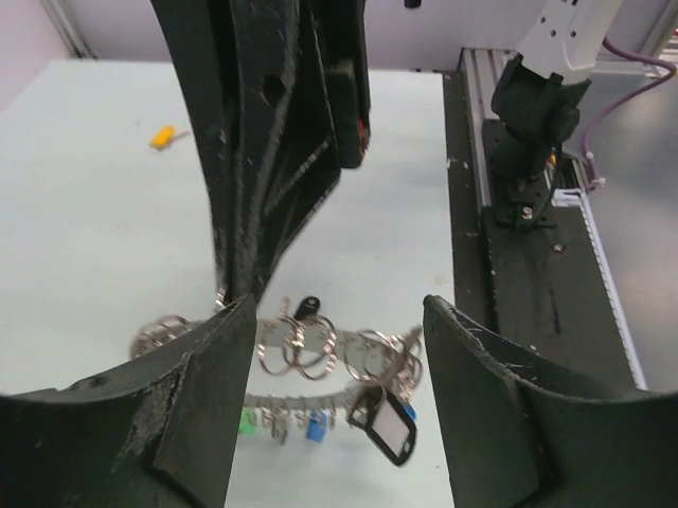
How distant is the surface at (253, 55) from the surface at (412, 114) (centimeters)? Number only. 54.1
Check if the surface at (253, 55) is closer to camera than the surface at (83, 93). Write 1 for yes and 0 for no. 1
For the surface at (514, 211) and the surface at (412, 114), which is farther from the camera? surface at (412, 114)
